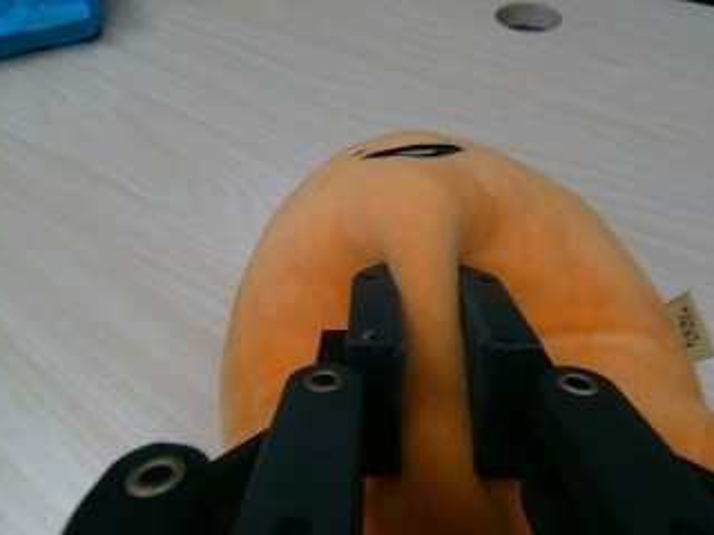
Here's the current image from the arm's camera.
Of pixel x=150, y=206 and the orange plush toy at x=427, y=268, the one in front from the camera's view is the orange plush toy at x=427, y=268.
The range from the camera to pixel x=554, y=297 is 11.2 cm.
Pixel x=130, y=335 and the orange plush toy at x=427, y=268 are 16.2 cm apart.
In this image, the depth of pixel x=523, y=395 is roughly 7.4 cm.
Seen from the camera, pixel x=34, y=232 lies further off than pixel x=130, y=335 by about 4.2 cm.
